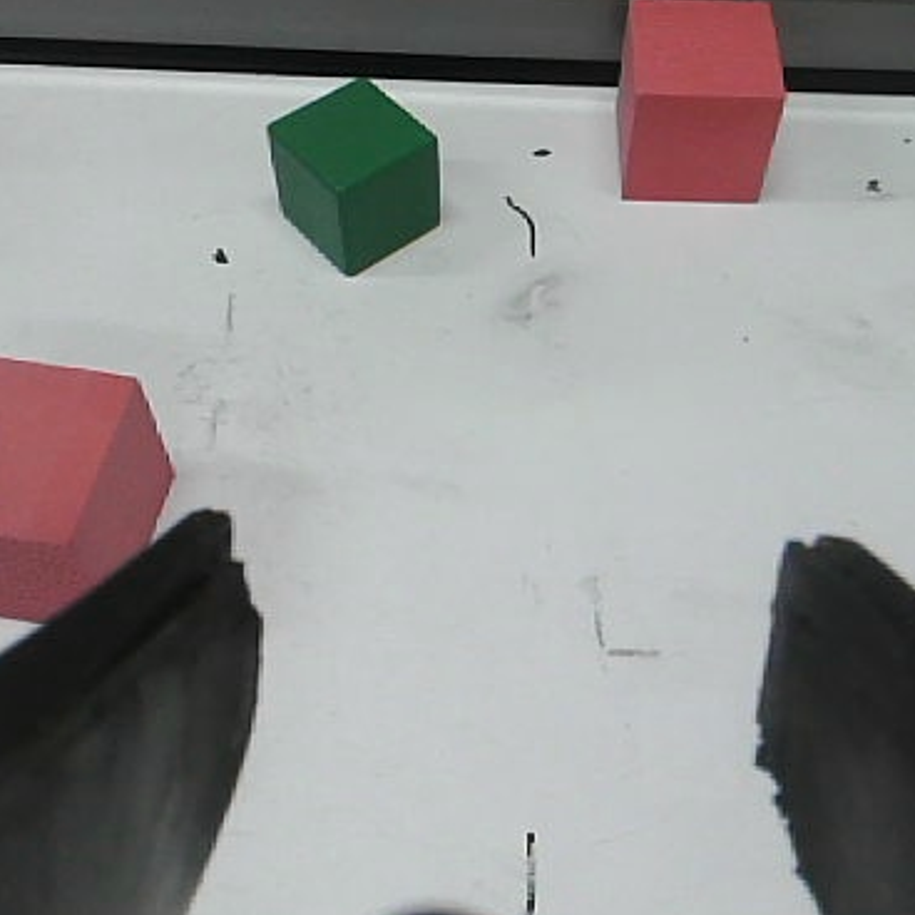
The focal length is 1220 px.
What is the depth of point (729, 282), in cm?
49.2
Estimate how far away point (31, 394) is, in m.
0.374
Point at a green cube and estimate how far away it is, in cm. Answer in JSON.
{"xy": [354, 160], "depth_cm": 45.7}
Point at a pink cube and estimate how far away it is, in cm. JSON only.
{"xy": [28, 483], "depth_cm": 35.5}
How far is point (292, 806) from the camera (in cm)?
36.0
